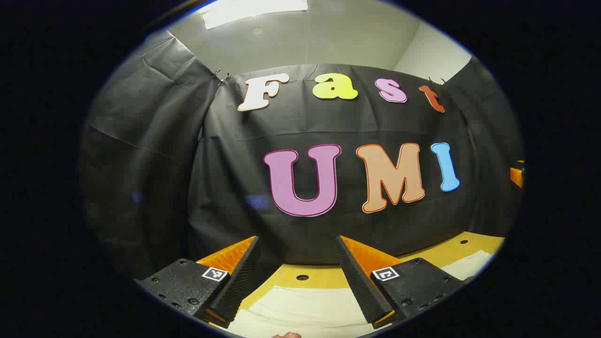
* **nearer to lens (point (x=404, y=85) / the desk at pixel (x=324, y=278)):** The desk at pixel (x=324, y=278).
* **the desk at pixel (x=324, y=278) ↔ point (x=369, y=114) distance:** 84.0 centimetres.
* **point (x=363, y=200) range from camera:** 53.0 centimetres.
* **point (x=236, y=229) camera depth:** 60.0 centimetres.
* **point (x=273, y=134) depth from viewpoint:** 62.9 centimetres.
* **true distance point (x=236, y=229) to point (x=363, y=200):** 56.3 centimetres.
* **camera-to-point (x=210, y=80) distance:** 66.9 centimetres.
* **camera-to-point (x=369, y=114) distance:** 58.7 centimetres.
